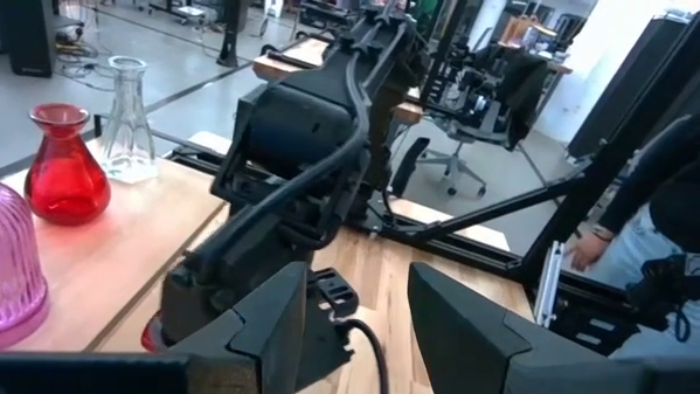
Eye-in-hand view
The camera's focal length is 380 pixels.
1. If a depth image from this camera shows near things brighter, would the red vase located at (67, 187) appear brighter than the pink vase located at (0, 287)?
no
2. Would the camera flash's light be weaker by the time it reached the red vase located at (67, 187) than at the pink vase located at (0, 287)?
yes
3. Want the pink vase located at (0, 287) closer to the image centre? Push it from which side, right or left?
left
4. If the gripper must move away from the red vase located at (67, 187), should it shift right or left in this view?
right
